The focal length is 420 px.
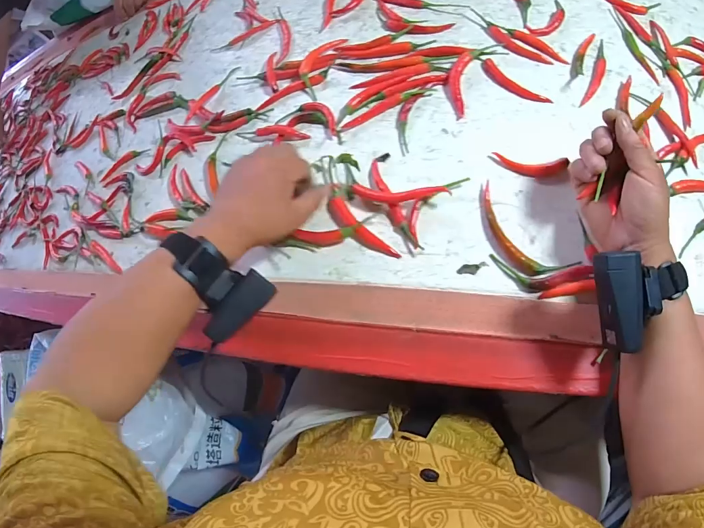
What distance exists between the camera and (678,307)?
24.3cm

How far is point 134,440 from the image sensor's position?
429mm

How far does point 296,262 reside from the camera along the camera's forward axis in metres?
0.40

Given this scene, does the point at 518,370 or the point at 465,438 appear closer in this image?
the point at 518,370

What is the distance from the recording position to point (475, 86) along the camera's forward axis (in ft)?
1.33

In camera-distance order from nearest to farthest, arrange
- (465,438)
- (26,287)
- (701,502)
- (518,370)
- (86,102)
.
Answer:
(701,502)
(518,370)
(465,438)
(26,287)
(86,102)

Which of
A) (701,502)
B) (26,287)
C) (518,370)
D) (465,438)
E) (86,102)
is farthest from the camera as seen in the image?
(86,102)

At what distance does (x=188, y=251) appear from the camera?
12.09 inches

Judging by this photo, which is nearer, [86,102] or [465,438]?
[465,438]

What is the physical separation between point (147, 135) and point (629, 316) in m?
0.59

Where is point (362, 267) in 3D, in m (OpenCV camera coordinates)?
(0.010, 0.004, 0.386)

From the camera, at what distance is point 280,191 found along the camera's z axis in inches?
13.64

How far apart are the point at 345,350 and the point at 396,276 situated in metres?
0.08

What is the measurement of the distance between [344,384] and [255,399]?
11.65 inches

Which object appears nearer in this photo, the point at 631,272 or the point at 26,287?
the point at 631,272

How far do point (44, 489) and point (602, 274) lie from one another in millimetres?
371

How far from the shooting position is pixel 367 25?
463 millimetres

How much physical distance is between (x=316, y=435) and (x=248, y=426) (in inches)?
12.93

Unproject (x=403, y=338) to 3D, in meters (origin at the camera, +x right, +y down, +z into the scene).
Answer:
(0.044, 0.062, 0.345)

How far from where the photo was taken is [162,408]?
47.8 centimetres

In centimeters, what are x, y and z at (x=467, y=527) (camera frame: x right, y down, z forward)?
(6.0, 13.1, 17.4)

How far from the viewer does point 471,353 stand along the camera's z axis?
0.33 m

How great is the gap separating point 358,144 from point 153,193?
26.7 cm
